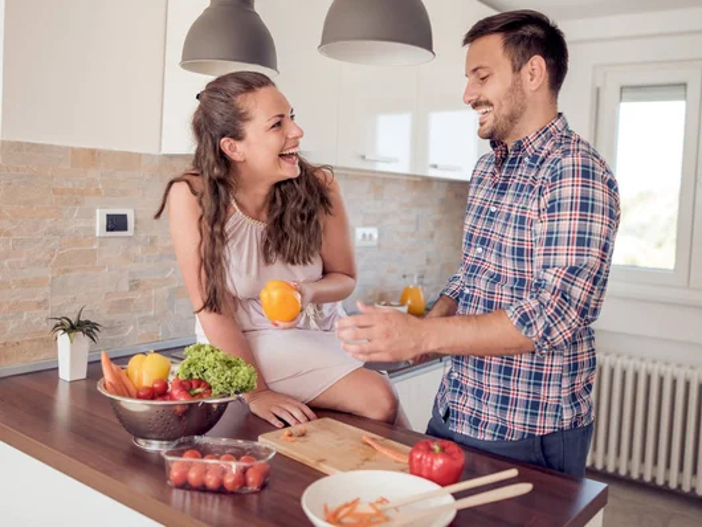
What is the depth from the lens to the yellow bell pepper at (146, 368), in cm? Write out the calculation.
Edge pixels: (125, 370), (170, 370)
Actual size across the view ≈ 9.5 cm
Apparent size = 170 - 125 = 45 px
Focal length ≈ 700 px
Depth = focal length * actual size / apparent size = 700 * 9.5 / 45 = 147.8 cm
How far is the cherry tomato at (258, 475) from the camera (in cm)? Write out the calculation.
Edge pixels: (256, 463), (256, 490)
Actual size across the view ≈ 4.9 cm
Apparent size = 490 - 463 = 27 px
Depth = focal length * actual size / apparent size = 700 * 4.9 / 27 = 127.0 cm
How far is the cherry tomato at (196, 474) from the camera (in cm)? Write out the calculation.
Edge pixels: (197, 462), (197, 488)
Actual size across the view ≈ 4.6 cm
Apparent size = 488 - 462 = 26 px
Depth = focal length * actual size / apparent size = 700 * 4.6 / 26 = 123.8 cm
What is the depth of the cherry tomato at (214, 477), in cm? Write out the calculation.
Edge pixels: (213, 465), (213, 490)
Actual size across the view ≈ 4.5 cm
Apparent size = 490 - 465 = 25 px
Depth = focal length * actual size / apparent size = 700 * 4.5 / 25 = 126.0 cm
